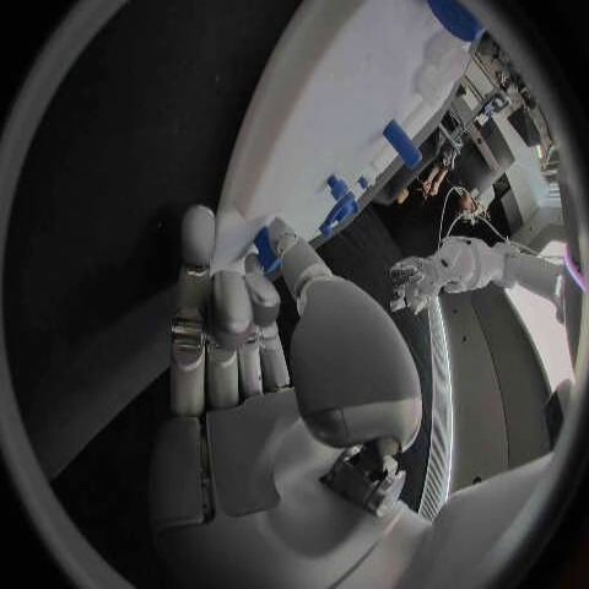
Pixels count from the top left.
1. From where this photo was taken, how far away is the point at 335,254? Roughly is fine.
The photo places the point at 335,254 at a depth of 115 centimeters.
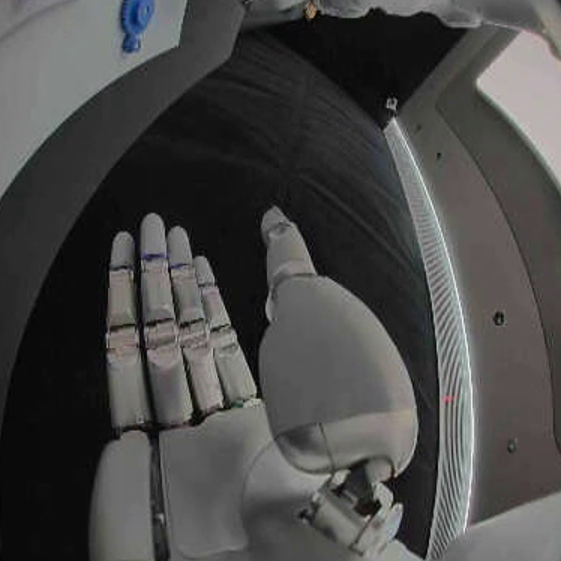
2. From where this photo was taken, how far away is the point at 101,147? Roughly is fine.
The photo places the point at 101,147 at a depth of 20 centimeters.
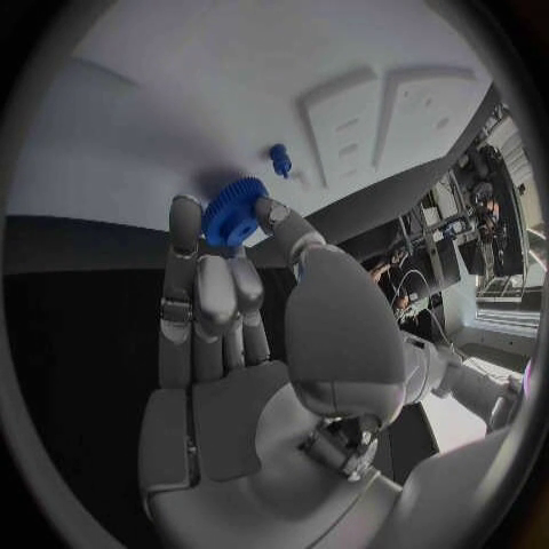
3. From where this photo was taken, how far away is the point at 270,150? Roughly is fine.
The photo places the point at 270,150 at a depth of 10 centimeters.
